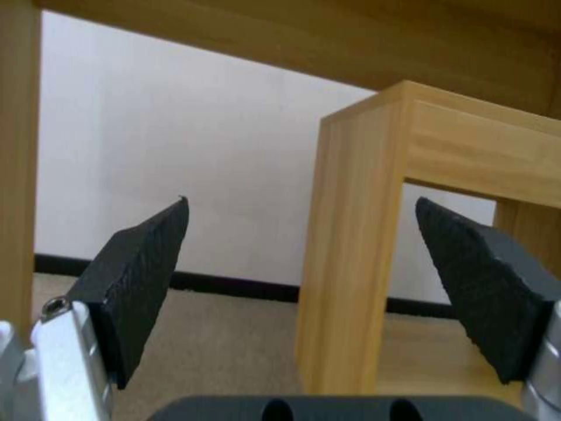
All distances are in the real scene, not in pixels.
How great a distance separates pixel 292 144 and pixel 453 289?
0.856 meters

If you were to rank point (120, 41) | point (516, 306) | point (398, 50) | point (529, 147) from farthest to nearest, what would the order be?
point (120, 41) → point (398, 50) → point (529, 147) → point (516, 306)

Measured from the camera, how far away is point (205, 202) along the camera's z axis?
3.021ft

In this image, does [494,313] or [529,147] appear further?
[529,147]

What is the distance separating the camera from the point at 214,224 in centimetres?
93.2

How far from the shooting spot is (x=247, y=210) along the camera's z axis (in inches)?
37.18

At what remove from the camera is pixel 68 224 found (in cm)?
86.8

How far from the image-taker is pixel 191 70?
0.869 metres

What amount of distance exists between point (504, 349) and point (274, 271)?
0.908 metres

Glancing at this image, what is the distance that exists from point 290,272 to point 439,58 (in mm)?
641

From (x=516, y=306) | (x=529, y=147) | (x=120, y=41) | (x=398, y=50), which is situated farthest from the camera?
(x=120, y=41)

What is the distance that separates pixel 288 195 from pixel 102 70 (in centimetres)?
62.1

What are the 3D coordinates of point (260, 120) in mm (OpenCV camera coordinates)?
(-70, -217, 916)

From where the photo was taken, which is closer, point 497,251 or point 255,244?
point 497,251

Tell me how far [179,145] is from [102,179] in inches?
9.52

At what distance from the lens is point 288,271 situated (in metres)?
0.986

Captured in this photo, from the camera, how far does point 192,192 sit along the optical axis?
912 mm

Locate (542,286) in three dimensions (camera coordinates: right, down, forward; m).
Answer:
(0.070, 0.015, 0.077)

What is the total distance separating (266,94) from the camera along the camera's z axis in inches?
35.71

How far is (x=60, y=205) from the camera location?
0.858 m

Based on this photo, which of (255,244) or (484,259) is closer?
(484,259)

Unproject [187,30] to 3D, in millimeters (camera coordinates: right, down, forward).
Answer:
(-188, -269, 569)

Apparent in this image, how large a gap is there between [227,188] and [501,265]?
2.885ft
